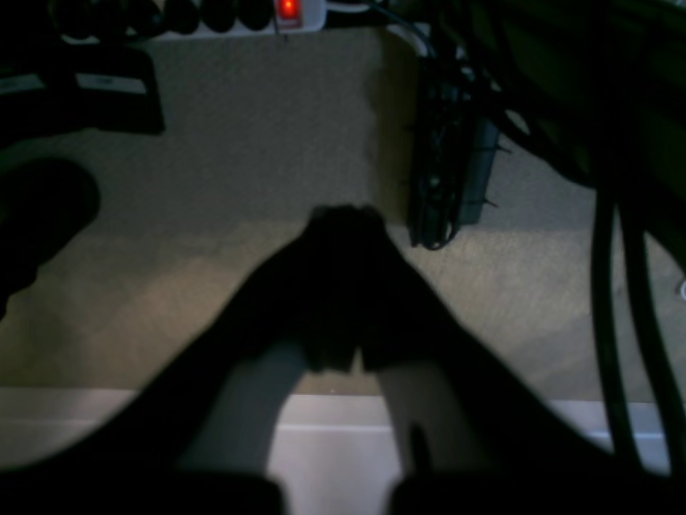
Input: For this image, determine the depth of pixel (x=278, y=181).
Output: 67.7cm
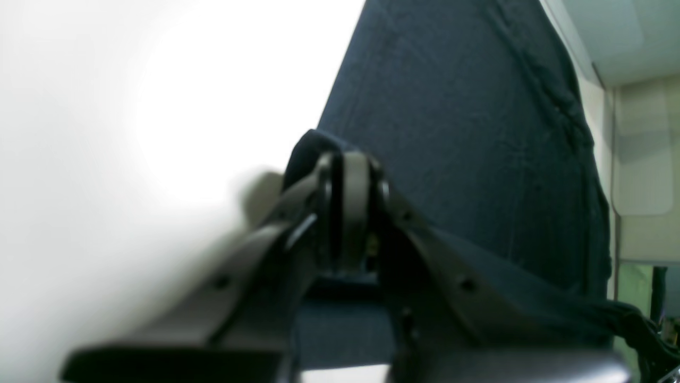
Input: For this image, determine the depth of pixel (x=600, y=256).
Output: 50.6cm
